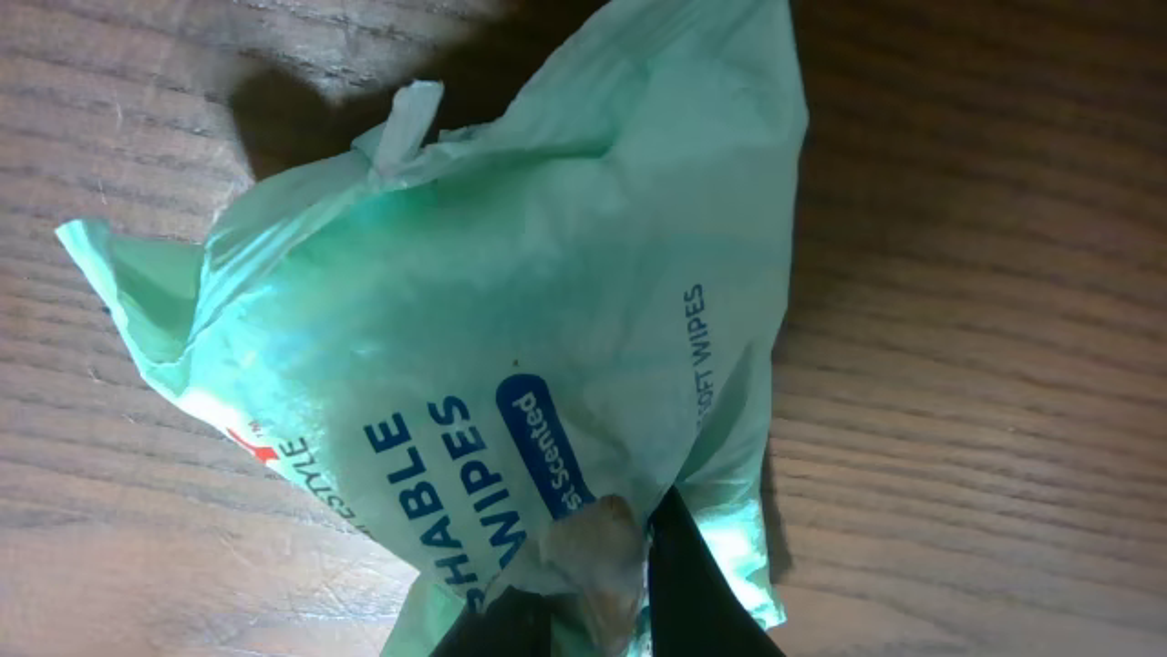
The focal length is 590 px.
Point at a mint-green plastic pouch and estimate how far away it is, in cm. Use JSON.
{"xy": [464, 320], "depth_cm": 6.6}
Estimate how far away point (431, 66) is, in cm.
6.9
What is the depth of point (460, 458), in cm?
7.0
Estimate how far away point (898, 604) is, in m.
0.13
